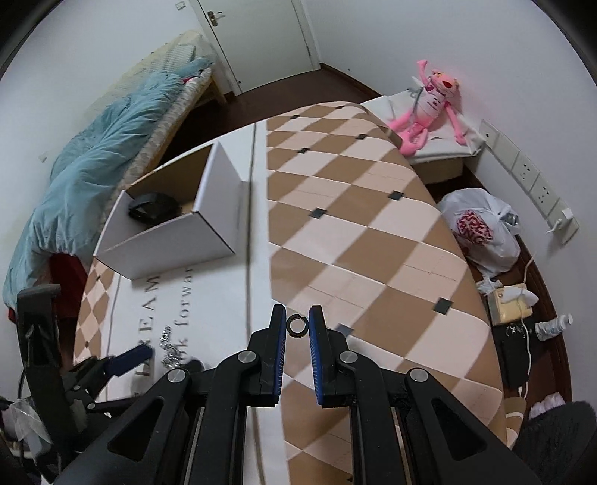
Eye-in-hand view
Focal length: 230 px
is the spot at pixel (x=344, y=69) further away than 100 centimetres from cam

yes

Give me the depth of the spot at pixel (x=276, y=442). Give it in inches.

5.2 inches

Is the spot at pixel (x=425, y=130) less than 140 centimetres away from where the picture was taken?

yes

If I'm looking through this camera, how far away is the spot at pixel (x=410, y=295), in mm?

165 millimetres

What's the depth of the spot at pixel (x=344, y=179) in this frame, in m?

0.247 metres

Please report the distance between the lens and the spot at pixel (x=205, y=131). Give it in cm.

158.3 centimetres

